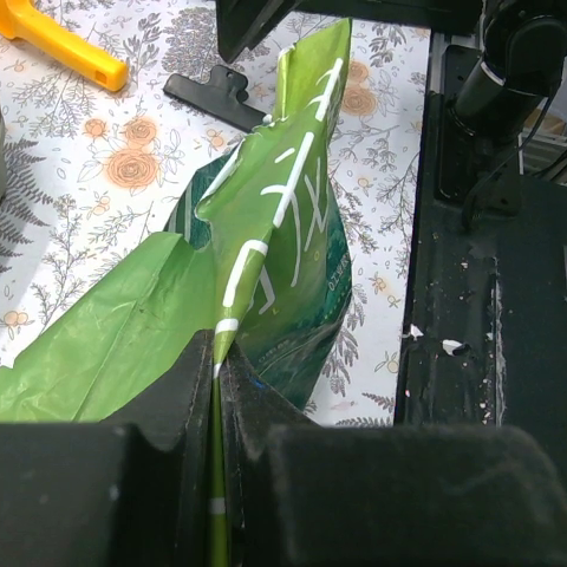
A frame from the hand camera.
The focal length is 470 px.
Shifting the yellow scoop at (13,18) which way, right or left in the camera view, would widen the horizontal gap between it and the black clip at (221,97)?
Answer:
Left.
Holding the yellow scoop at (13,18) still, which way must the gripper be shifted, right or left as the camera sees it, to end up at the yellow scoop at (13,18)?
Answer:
Left.
